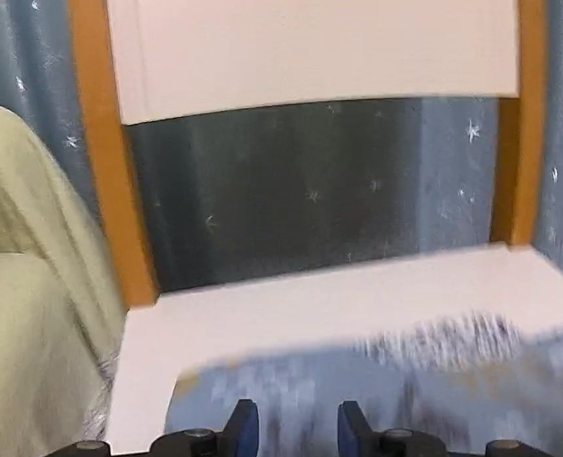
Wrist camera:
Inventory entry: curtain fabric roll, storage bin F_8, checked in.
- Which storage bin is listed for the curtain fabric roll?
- The curtain fabric roll is listed in storage bin F_8.
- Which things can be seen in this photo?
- A chair with a pale seat and backrest, a blue-grey patterned cloth, a starry curtain, a pale green covering and dark gripper fingers are in view.
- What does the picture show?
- It shows a gripper's view of a pale chair with wooden posts and a bluish cloth on its seat.
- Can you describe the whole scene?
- A chair with a pale seat and orange-brown wooden posts stands in front of a blue-grey curtain with star shapes. A blurry bluish patterned cloth lies at the front of the seat, near two dark gripper fingers. Pale green fabric is draped over something on the left.
- Distance of the point located at x=441, y=390 from the lens, in millimetres? Return JSON.
- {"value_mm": 219}
